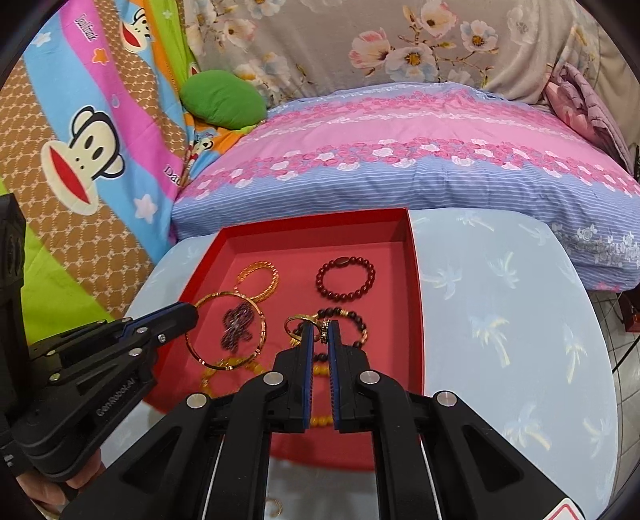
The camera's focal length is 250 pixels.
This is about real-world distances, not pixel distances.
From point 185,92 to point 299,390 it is 37.1 inches.
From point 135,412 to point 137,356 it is 9.0 inches.
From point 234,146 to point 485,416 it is 32.3 inches.
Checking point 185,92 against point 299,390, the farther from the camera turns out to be point 185,92.
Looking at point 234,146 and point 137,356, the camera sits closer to point 137,356.
